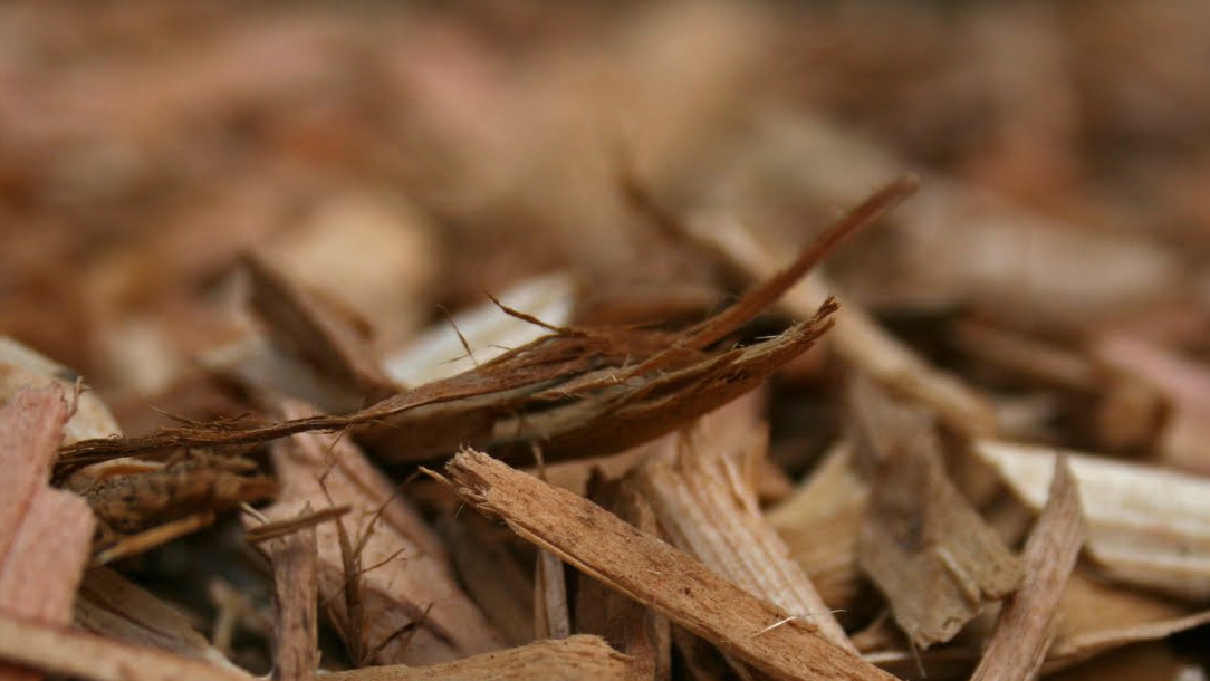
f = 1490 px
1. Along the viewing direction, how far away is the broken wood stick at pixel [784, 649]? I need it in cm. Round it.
12 cm.
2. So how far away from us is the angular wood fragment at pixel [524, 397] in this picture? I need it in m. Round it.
0.13 m.
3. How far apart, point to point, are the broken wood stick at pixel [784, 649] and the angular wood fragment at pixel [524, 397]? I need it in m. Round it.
0.03 m.
